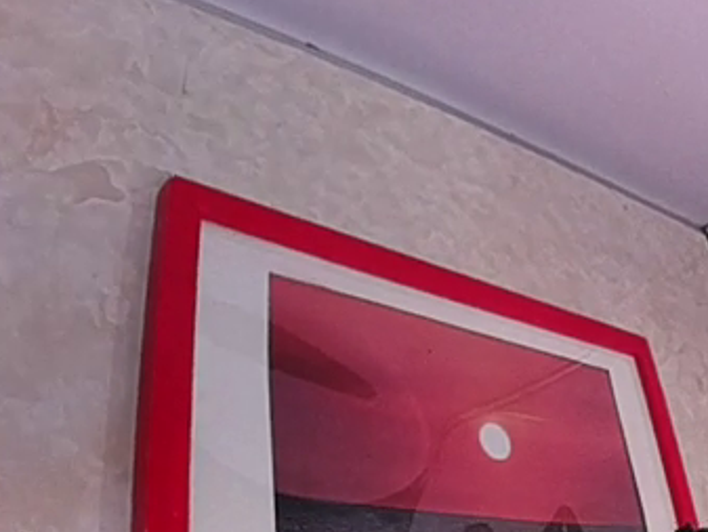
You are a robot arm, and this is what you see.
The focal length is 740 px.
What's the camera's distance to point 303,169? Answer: ~0.503 metres
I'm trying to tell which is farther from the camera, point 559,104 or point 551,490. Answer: Point 559,104
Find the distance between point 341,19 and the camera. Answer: ~0.598 metres
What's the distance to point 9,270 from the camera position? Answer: ~0.334 metres
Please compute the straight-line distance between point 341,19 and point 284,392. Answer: ~0.345 metres
